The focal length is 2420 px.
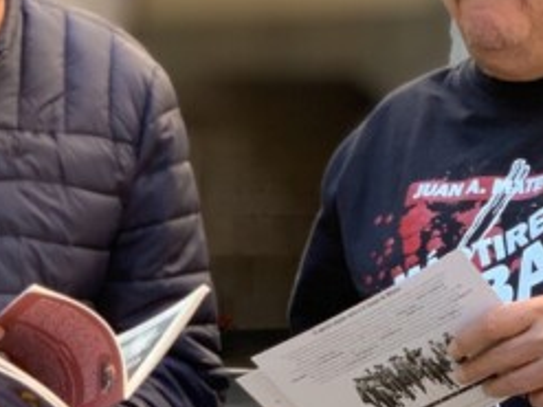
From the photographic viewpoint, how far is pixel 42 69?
9.01 feet

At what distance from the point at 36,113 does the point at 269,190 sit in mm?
516

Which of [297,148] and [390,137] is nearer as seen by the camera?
[390,137]

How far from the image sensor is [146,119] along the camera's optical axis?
110 inches

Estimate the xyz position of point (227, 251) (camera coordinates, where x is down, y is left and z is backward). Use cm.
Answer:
(6, 6, -310)

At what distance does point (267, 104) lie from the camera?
3.36 metres

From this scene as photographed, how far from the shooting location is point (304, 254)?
2.78m

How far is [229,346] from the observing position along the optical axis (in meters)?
2.91

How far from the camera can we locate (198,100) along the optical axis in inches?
139

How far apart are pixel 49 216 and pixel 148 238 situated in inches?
5.1

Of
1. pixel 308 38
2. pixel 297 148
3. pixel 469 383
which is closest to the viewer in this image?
pixel 469 383

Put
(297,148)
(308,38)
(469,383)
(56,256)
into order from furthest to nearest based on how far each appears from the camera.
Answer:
1. (308,38)
2. (297,148)
3. (56,256)
4. (469,383)

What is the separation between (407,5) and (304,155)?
14566 mm

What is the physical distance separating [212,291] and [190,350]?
113mm

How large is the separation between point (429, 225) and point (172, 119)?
411mm

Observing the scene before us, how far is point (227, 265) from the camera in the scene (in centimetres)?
308

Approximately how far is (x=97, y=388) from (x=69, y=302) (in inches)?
4.1

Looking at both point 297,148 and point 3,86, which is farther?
point 297,148

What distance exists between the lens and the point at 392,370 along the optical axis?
2340 mm

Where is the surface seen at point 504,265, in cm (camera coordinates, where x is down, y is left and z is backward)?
(6, -24, -246)

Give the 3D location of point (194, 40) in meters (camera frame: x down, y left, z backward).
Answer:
(-1.29, 0.61, -19.11)

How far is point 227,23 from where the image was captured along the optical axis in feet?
62.0

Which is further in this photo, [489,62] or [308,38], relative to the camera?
[308,38]
